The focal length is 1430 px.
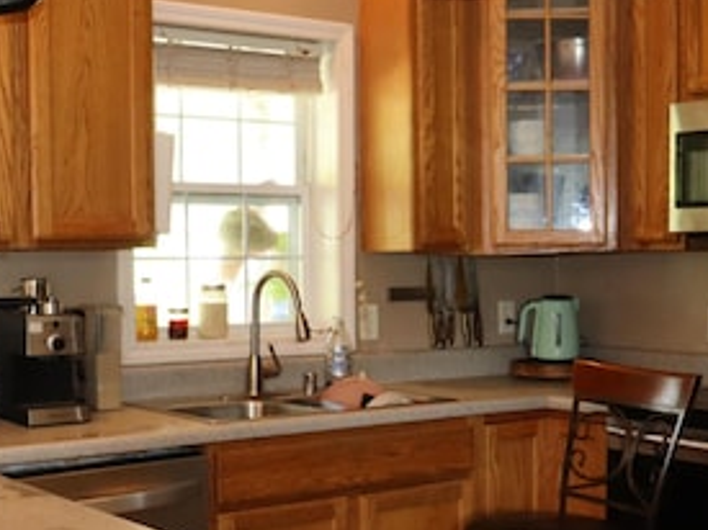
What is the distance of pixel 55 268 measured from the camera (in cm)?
411

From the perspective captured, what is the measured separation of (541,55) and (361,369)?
1145 millimetres

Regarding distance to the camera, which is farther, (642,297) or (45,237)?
(642,297)

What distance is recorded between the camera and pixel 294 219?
4.67 metres

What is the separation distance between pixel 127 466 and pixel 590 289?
2116mm

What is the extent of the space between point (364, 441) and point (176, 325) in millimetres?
780

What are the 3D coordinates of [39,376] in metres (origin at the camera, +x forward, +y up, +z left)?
(3.74, -0.29, 0.79)

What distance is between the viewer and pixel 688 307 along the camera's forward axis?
4.63 metres

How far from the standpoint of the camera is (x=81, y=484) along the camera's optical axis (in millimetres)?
3388

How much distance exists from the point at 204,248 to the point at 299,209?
35cm

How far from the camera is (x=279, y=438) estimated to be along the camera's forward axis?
147 inches

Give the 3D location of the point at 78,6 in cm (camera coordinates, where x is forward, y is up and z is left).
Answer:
(378, 65, 68)

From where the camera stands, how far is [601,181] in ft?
14.4

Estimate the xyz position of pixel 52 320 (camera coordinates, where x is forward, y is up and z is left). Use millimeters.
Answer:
(3730, -143, 751)

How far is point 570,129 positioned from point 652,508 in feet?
4.43

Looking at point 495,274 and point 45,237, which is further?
point 495,274

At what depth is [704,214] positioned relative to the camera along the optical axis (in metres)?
4.07

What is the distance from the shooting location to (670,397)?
361 cm

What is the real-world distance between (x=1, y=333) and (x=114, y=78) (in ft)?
2.36

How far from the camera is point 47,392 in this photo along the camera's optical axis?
3.75 m

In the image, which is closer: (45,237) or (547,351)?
(45,237)
